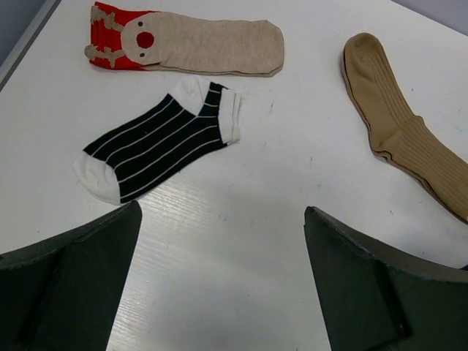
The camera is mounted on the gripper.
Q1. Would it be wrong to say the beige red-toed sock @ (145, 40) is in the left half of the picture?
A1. no

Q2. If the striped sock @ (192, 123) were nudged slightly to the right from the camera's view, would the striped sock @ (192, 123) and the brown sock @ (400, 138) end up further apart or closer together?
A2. closer together

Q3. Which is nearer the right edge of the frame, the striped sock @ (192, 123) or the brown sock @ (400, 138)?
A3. the brown sock

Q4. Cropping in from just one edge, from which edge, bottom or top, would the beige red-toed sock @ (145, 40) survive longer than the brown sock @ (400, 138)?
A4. bottom

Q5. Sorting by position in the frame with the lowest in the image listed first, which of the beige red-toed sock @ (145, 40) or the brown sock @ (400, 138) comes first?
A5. the brown sock

